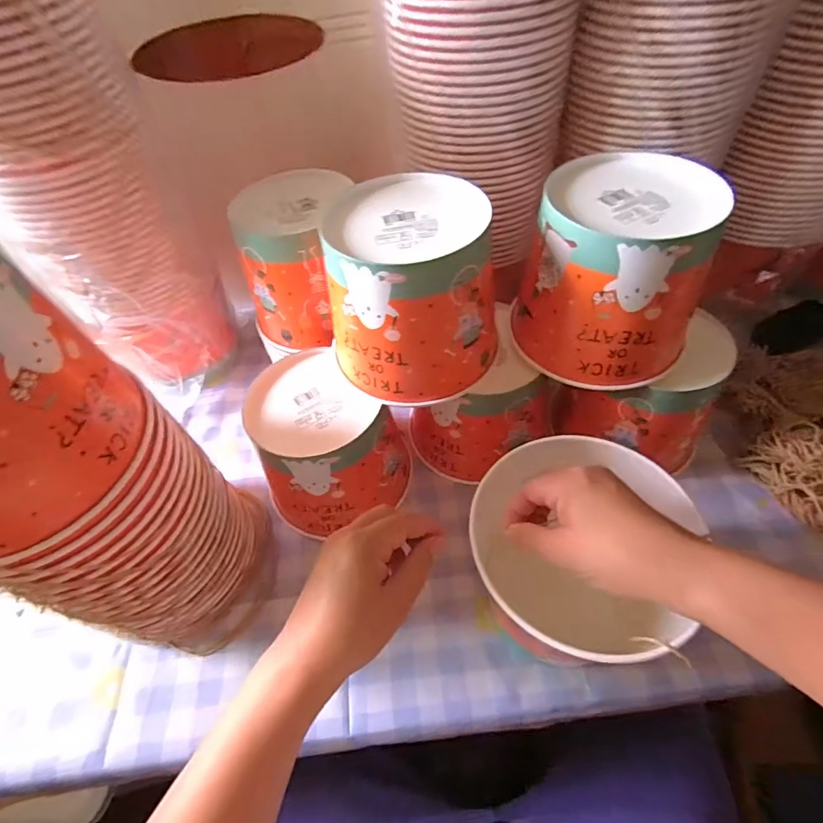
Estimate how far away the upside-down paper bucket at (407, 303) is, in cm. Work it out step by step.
Opposite edges: (410, 173), (412, 406)
Actual size ≈ 19.9 cm
Size in the image = √((412 - 410)² + (406 - 173)²) = 233 px
Focal length ≈ 460 px
Depth = focal length · actual size / size in the image = 460 · 19.9 / 233 = 39.3 cm
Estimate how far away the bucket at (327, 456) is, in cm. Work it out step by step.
Opposite edges: (281, 359), (355, 519)
Actual size ≈ 18.2 cm
Size in the image = √((355 - 281)² + (519 - 359)²) = 176 px
Depth = focal length · actual size / size in the image = 460 · 18.2 / 176 = 47.6 cm
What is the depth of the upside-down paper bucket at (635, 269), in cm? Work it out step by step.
Opposite edges: (653, 152), (592, 390)
Actual size ≈ 20.6 cm
Size in the image = √((653 - 592)² + (390 - 152)²) = 246 px
Depth = focal length · actual size / size in the image = 460 · 20.6 / 246 = 38.5 cm
